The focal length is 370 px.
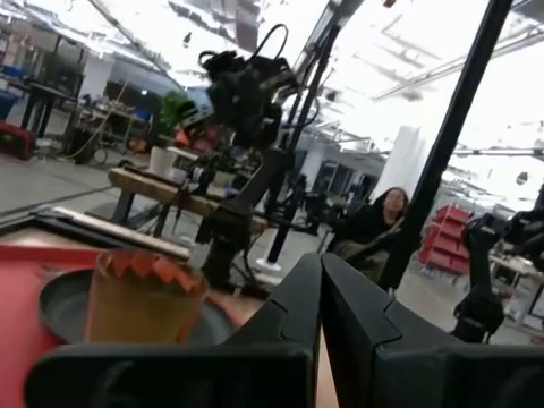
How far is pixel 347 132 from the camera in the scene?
5.483 meters

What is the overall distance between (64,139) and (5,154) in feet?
2.925

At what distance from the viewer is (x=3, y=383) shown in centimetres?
34.6

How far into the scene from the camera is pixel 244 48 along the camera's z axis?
5606mm

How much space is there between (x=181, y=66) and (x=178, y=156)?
4.102 meters

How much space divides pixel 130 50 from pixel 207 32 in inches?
46.07

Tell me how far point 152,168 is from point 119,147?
4.031m

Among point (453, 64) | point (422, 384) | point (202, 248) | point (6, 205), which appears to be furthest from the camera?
point (453, 64)

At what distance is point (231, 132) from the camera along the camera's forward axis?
590 millimetres

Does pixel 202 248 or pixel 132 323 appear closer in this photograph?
pixel 132 323

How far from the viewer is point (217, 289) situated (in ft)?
2.475

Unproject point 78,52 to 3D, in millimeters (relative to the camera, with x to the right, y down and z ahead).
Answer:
(-2763, -2168, 5364)

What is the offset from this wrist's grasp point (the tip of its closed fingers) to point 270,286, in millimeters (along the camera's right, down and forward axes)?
(-18, 161, 698)

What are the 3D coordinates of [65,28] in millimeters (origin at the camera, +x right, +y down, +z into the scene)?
(-2981, -2529, 5411)

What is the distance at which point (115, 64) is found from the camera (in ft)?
18.084

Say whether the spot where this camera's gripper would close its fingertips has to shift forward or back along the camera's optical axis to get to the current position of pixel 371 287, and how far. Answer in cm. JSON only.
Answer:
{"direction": "back", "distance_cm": 2.9}

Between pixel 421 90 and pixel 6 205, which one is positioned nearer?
pixel 6 205

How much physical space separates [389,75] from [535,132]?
2115 mm

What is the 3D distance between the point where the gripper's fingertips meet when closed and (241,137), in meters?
0.513

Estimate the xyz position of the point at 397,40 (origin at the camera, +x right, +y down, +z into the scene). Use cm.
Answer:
(144.9, -189.1, 416.3)

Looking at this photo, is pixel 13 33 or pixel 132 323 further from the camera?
pixel 13 33

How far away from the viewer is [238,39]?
546.7 centimetres

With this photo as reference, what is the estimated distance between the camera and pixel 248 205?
2.602 feet

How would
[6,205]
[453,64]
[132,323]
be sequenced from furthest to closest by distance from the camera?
1. [453,64]
2. [6,205]
3. [132,323]

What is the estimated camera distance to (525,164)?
16.595ft

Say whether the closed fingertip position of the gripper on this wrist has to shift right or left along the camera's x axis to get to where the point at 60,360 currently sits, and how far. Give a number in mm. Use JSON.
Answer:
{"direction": "left", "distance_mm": 36}

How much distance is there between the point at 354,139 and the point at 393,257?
491.0cm
